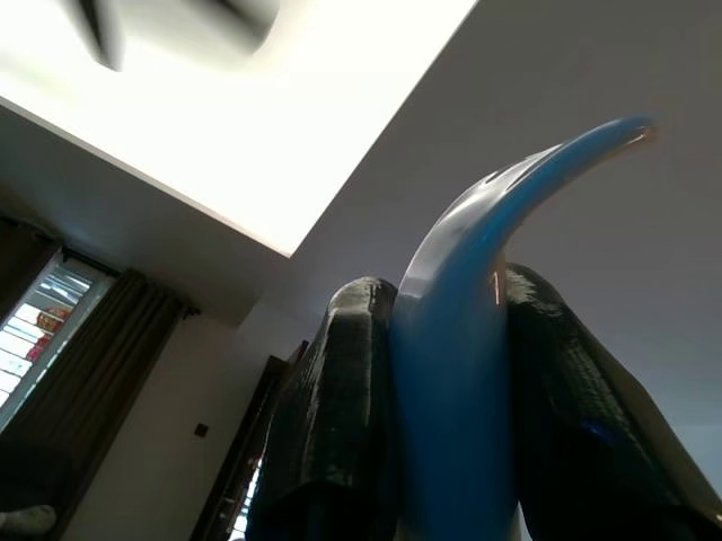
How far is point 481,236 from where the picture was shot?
6.8 cm

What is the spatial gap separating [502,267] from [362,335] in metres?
0.024

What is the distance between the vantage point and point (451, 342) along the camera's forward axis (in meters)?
0.066

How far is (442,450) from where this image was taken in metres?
0.064

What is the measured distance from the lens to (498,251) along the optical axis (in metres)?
0.068

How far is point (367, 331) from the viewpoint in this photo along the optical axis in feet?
0.229

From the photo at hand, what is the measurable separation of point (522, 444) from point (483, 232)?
1.19 inches

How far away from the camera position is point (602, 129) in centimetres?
7.0

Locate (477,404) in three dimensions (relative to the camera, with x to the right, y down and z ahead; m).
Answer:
(0.016, 0.020, 0.065)

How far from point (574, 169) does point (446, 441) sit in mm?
45

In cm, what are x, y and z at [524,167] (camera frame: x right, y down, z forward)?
(2.5, -1.5, 7.2)

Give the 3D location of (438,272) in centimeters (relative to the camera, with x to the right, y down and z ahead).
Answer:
(1.1, 0.1, 6.9)

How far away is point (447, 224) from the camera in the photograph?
7.5 cm

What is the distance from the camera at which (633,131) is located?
2.71 inches

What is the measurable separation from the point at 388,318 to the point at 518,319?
0.067 ft

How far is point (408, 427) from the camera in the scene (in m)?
0.066

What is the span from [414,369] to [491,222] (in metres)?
0.025
